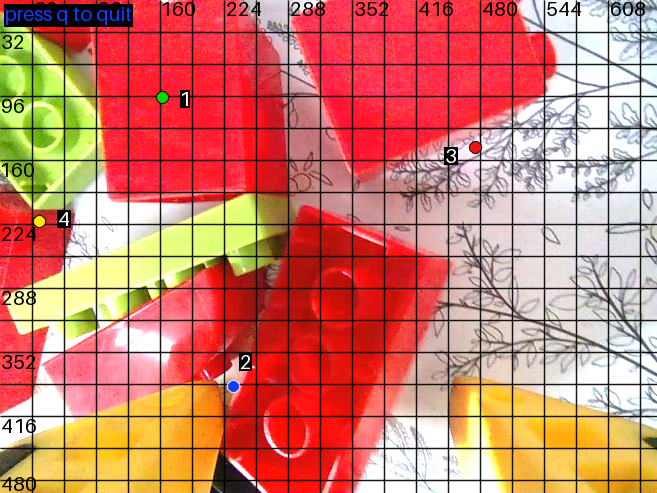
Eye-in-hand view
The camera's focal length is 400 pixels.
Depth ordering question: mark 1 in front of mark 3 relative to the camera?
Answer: Yes
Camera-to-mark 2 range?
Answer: 11.7 centimetres
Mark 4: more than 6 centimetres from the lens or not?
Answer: Yes
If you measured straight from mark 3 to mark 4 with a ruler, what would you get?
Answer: 11.8 centimetres
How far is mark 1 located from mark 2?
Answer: 8.0 centimetres
